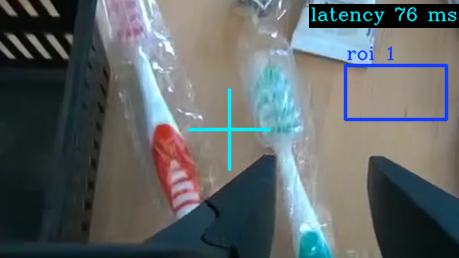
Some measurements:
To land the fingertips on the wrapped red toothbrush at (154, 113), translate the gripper 6.2 cm left, 0.3 cm up and 4.0 cm forward.
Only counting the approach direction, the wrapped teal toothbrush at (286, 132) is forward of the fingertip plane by 3.6 cm.
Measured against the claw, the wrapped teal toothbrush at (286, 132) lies left.
